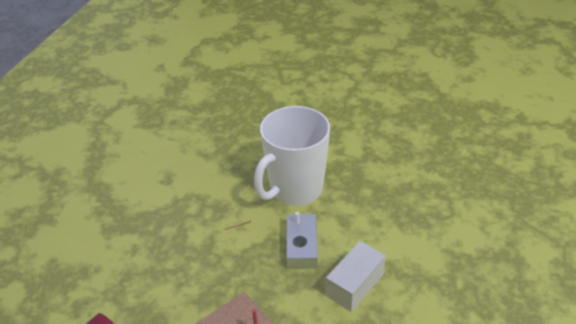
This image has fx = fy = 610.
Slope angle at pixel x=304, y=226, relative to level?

1°

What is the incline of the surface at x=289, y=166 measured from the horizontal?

86°

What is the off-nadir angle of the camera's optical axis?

48°

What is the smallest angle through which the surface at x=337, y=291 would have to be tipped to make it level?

89°

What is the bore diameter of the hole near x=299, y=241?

1.8 cm

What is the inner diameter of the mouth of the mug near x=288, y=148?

8.2 cm

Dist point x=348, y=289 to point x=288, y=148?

17.8 cm

